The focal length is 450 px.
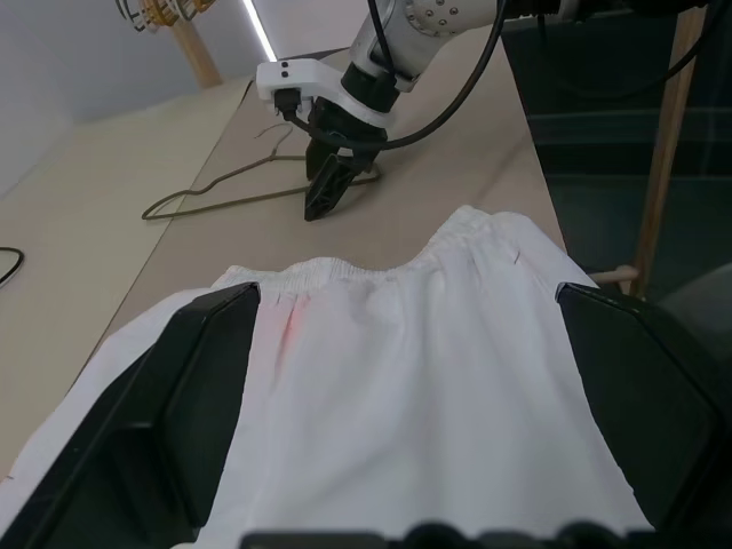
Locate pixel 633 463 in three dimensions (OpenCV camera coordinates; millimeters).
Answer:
(46, 32, 76)

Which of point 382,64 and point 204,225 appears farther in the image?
point 204,225

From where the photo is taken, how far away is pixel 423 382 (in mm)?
262

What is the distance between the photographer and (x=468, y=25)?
0.318m

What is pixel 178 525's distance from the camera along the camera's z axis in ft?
0.229

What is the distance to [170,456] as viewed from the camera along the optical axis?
0.062m

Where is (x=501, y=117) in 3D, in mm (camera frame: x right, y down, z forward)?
(134, -155, 437)

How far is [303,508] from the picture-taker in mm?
231

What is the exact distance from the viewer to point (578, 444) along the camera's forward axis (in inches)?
8.50

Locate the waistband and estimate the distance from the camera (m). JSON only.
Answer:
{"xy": [343, 271], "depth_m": 0.339}

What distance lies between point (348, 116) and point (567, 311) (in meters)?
0.308

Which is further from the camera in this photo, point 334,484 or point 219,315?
point 334,484

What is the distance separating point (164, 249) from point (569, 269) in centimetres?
38.0

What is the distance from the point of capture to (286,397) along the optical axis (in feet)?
0.910

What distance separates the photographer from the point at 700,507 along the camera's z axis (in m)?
0.063

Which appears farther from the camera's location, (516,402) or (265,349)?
(265,349)

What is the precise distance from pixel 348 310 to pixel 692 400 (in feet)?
0.843

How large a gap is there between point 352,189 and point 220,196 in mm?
168

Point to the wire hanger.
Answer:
(229, 196)
